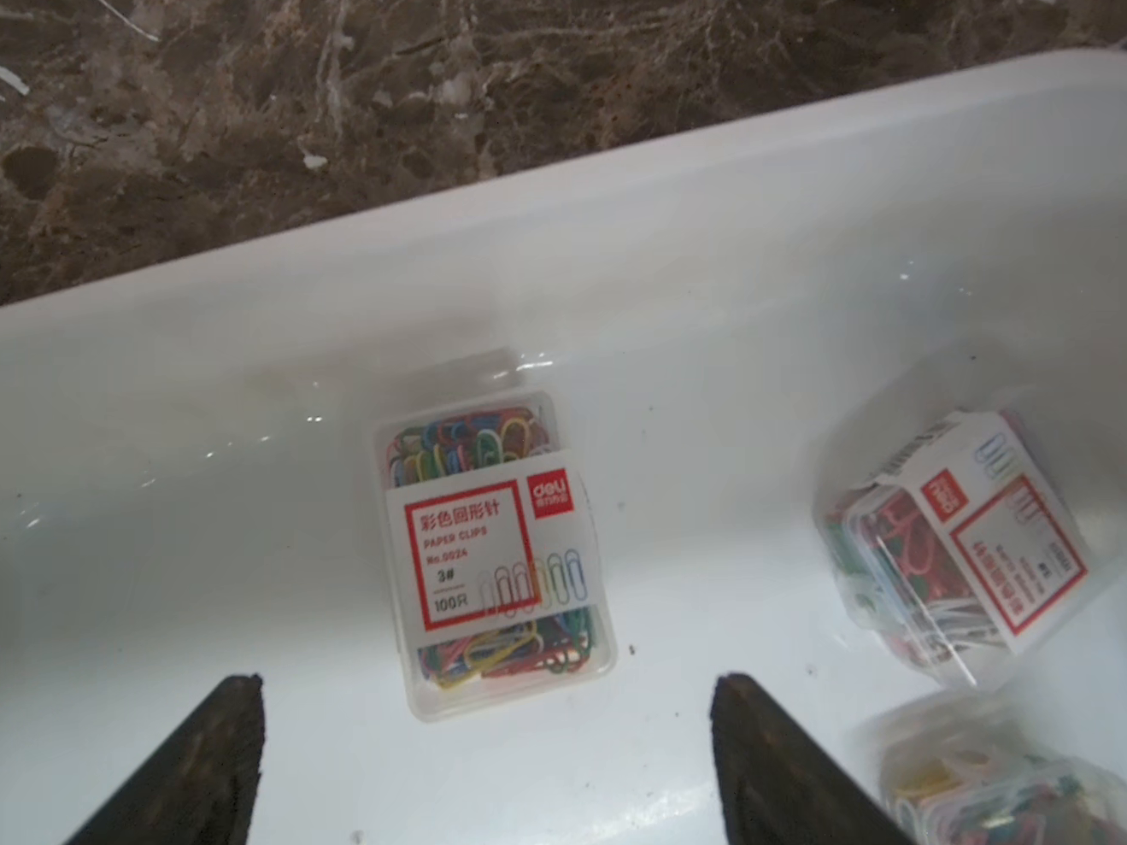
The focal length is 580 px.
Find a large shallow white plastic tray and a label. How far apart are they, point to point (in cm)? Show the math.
Large shallow white plastic tray: at (31, 515), depth ≈ 15.6 cm
Label: at (492, 554), depth ≈ 14.0 cm
Difference across the image ≈ 12.5 cm
Depth difference = 15.6 - 14.0 = 1.6 cm
Total distance = √(difference across the image² + depth difference²) = √(12.5² + 1.6²) = 12.6 cm
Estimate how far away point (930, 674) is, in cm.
15.6
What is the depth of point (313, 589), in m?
0.159
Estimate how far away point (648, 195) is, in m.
0.117
